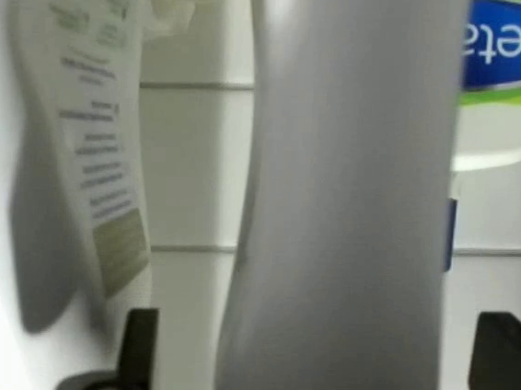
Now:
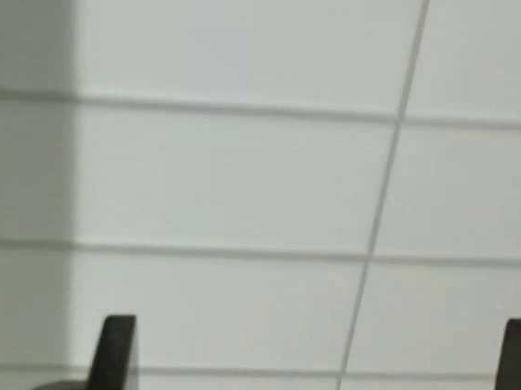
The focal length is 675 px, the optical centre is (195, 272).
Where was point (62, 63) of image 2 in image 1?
out of view
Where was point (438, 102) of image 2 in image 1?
out of view
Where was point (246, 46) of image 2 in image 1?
out of view
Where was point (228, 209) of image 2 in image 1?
out of view
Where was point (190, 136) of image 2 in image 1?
out of view
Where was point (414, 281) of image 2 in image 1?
out of view
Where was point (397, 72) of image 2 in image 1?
out of view
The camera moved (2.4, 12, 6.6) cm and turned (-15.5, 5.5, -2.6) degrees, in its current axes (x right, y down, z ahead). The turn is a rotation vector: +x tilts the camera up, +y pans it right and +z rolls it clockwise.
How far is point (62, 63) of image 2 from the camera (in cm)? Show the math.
In image 1: out of view, so can't triangulate
Depth by eye ≈ 28.9 cm
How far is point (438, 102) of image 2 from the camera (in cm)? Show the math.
In image 1: out of view, so can't triangulate
Depth by eye ≈ 30.8 cm
